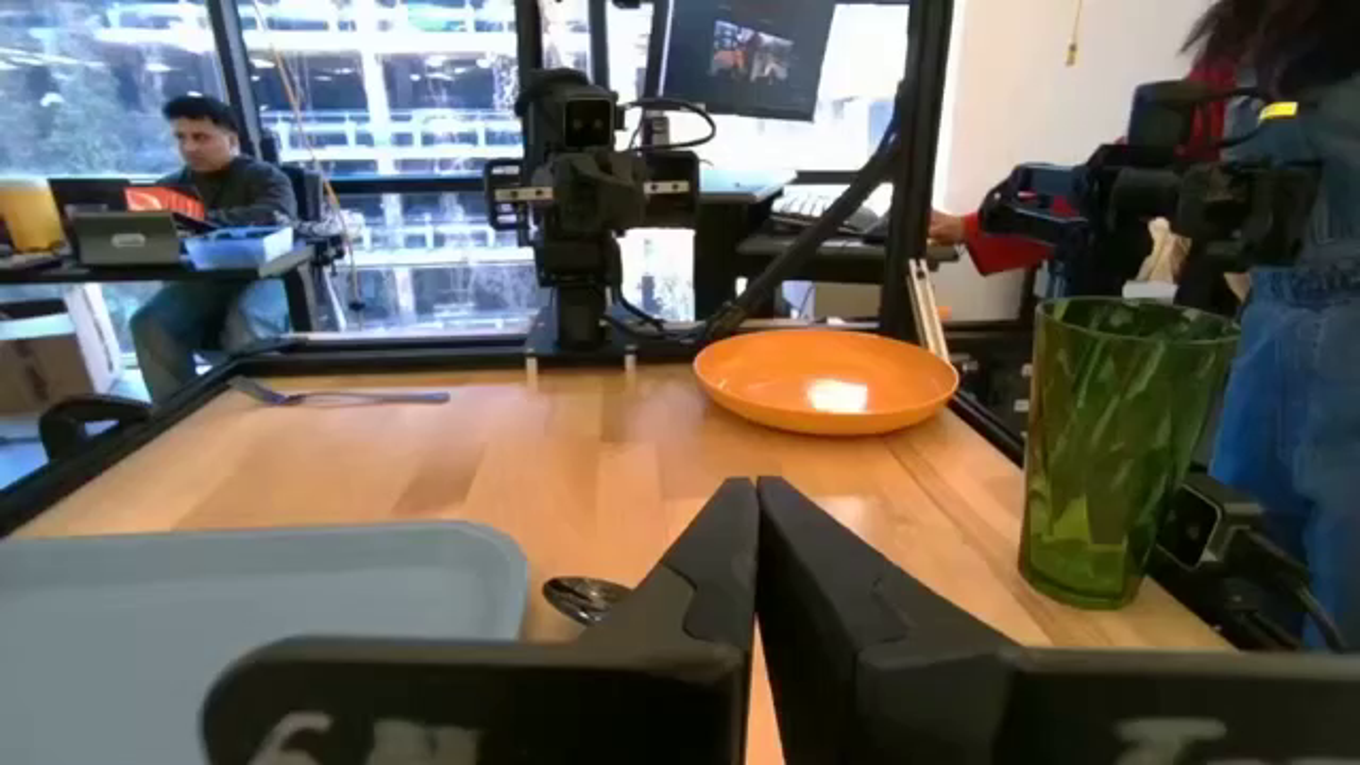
Query: If a flashlight at the cup at (1131, 358) were aimed straight at the fork at (247, 385), which way across the photo would its beam point, left or right?
Result: left
Query: Suppose the cup at (1131, 358) gets packed so it sits right over the fork at (247, 385). In the photo, does the cup at (1131, 358) move left or right?
Result: left
Query: Suppose you list the objects from nearest to farthest relative to the camera. Is the fork at (247, 385) listed later than the cup at (1131, 358)?
Result: yes
